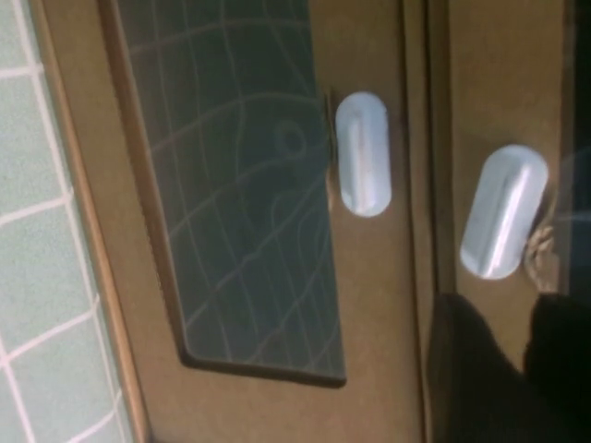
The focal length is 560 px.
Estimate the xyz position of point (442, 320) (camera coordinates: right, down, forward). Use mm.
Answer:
(28, 17, 103)

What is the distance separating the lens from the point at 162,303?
0.738ft

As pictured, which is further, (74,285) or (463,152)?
(74,285)

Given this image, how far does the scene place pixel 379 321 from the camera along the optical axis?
0.186 meters

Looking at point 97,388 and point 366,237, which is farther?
point 97,388

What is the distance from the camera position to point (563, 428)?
6.2cm

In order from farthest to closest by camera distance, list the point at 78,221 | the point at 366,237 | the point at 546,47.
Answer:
the point at 78,221 → the point at 366,237 → the point at 546,47

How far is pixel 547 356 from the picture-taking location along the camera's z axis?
0.361 ft

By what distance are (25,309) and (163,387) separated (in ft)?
0.216

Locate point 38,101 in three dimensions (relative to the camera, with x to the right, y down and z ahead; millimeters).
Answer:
(-92, -47, 207)

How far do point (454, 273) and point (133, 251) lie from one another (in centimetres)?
12.3

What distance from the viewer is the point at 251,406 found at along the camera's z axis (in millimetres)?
223

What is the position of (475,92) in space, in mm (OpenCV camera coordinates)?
(50, -36, 149)

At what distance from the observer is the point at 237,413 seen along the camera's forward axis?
0.744ft

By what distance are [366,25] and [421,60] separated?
0.72 inches

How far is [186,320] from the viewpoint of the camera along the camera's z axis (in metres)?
0.225

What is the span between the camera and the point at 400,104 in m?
0.159

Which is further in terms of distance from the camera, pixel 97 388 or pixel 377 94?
pixel 97 388

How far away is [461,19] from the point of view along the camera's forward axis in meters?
0.145

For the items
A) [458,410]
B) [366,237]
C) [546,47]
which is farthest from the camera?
[366,237]

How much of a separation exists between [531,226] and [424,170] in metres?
0.033

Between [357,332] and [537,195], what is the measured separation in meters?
0.075
